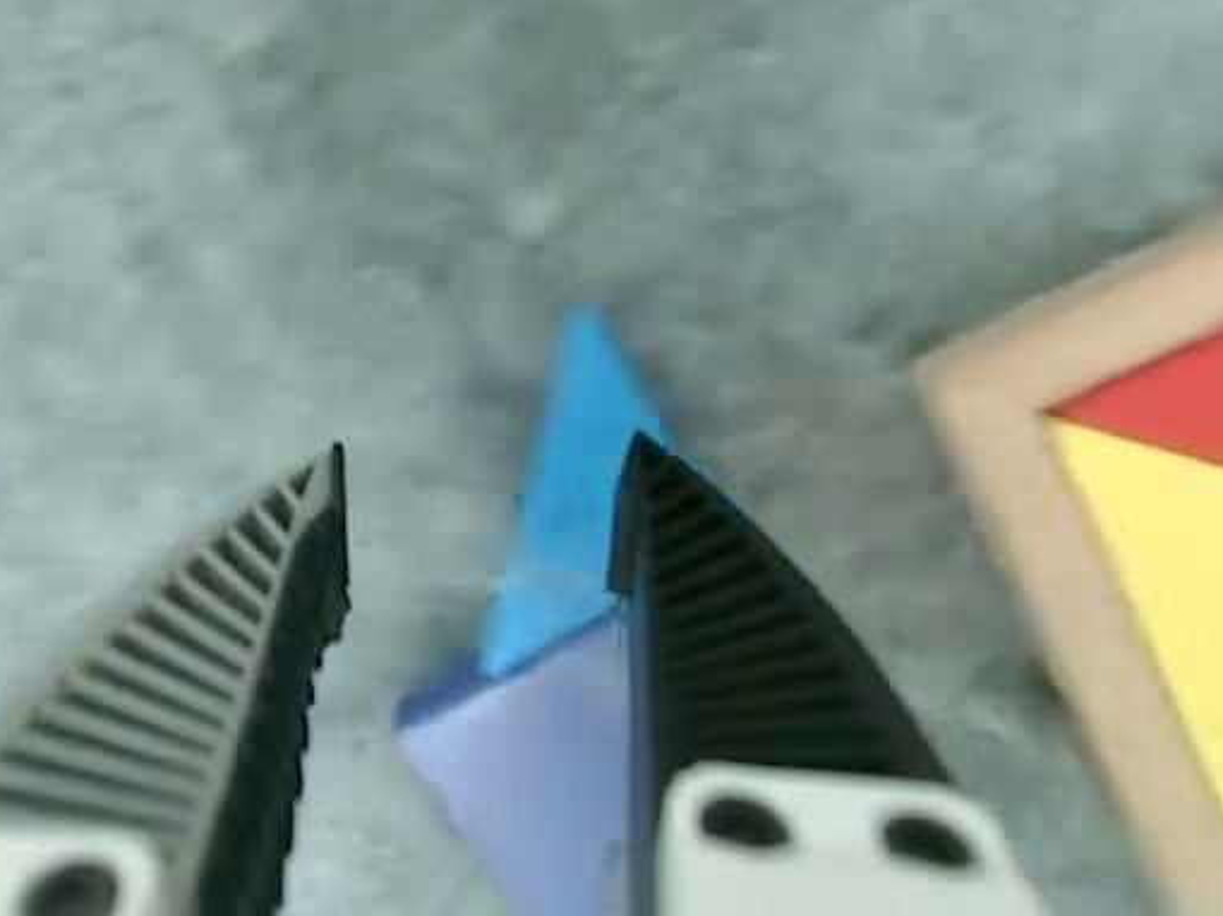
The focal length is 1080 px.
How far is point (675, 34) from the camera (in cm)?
13.1
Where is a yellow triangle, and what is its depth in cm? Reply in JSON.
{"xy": [1164, 507], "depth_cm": 13.2}
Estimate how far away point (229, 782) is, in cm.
8.0
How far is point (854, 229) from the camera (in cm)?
13.4
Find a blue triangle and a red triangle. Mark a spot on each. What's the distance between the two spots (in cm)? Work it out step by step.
Blue triangle: at (550, 598), depth ≈ 14.3 cm
Red triangle: at (1173, 406), depth ≈ 12.9 cm
Difference in the image plane ≈ 7.7 cm
Depth difference = 14.3 − 12.9 = 1.4 cm
Total distance = √(difference in the image plane² + depth difference²) = √(7.7² + 1.4²) = 7.8 cm
